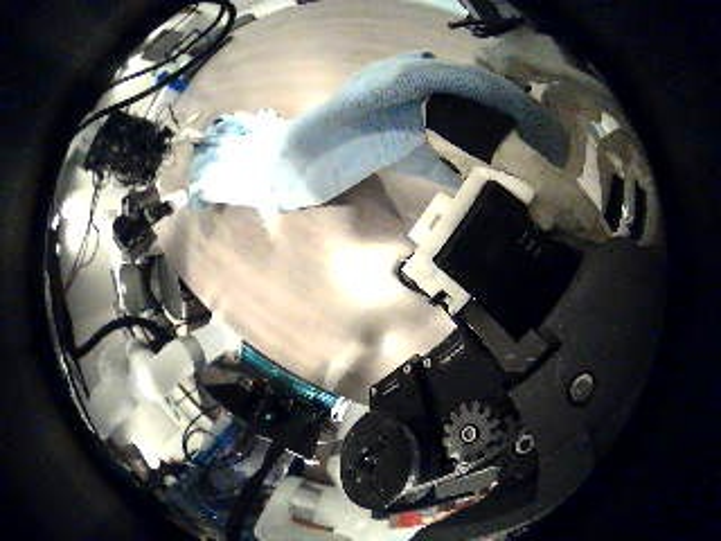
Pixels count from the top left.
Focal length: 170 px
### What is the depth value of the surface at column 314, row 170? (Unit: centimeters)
22.2

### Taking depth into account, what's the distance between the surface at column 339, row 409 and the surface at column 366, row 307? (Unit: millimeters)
376

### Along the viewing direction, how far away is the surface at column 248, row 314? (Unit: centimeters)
29.2

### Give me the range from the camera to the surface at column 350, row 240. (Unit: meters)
0.232

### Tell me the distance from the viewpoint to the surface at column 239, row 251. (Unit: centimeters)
27.4

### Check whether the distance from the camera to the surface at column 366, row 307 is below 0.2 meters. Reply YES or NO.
NO.

